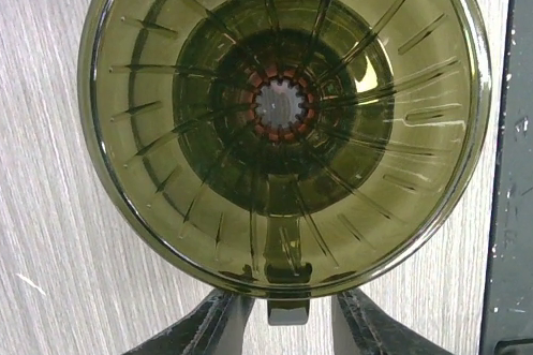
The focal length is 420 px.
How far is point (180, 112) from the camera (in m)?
0.138
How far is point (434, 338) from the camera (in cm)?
37.7
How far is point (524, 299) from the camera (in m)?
0.373
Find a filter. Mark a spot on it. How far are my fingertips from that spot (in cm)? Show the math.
Where the fingertips would meet: at (290, 289), depth ≈ 14.9 cm
Filter: at (285, 129), depth ≈ 17.7 cm
Ahead = object depth − fingertip depth = 17.7 − 14.9 = 2.8 cm
Right of the fingertips ≈ -0.3 cm
Down from the fingertips ≈ -6.4 cm
Distance = √(ahead² + right² + down²) = √(2.8² + (-0.3)² + (-6.4)²) = 7.0 cm
